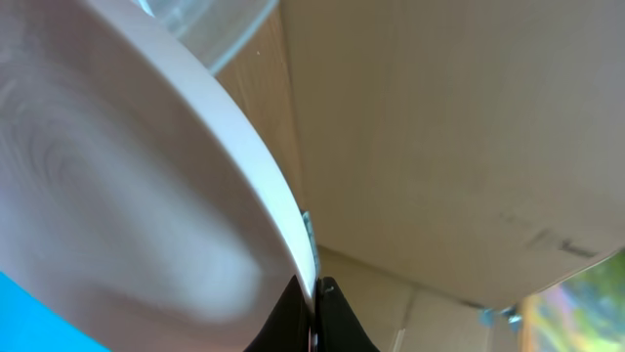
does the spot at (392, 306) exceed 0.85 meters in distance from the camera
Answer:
Yes.
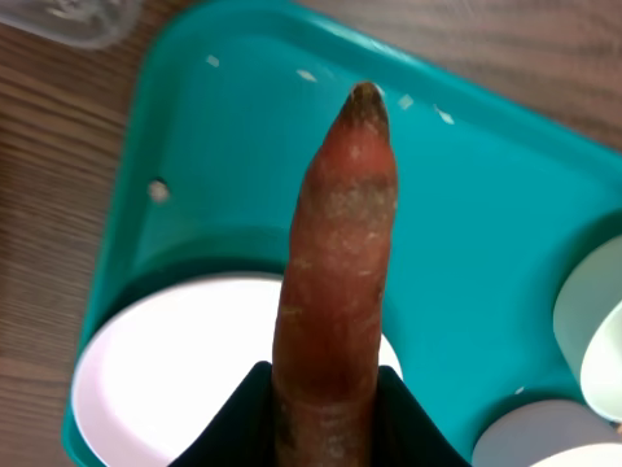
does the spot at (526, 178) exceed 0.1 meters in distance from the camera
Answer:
Yes.
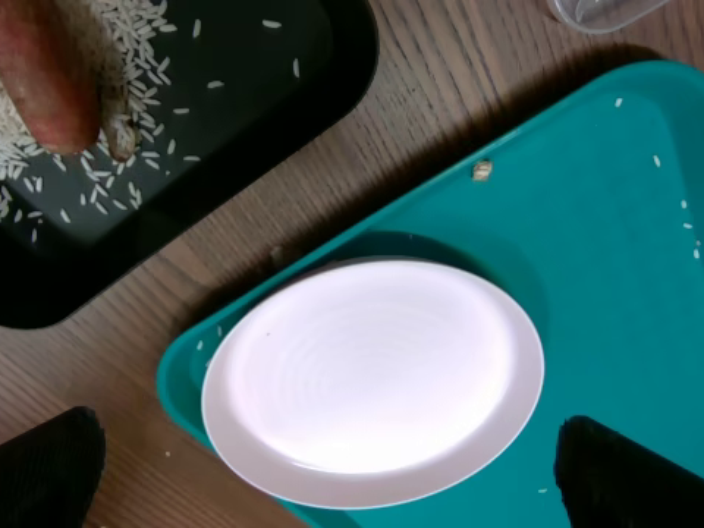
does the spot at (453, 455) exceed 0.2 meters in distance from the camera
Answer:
Yes.
